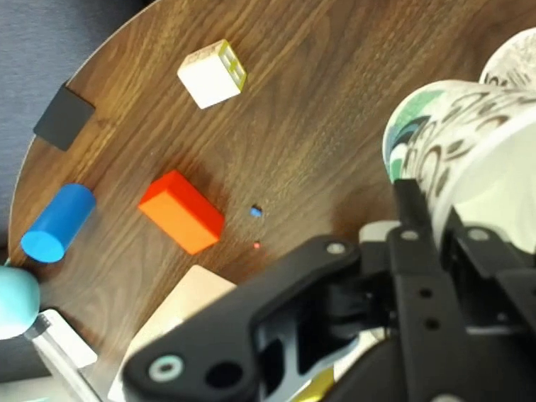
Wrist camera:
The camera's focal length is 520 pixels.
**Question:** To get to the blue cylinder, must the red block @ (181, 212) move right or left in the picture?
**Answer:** left

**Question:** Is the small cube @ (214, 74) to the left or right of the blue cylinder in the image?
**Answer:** right

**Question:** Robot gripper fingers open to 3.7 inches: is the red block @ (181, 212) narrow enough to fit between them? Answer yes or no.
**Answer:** yes

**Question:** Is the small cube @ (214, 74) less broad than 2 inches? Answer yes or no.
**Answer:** yes

